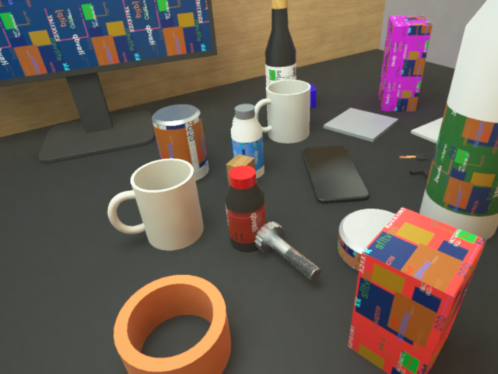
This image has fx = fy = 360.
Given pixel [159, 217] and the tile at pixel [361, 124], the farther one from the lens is the tile at pixel [361, 124].
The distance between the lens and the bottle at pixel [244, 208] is 409 mm.
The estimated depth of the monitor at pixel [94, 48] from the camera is 669 mm.
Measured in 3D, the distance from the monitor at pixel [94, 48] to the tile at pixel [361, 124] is 525 mm.
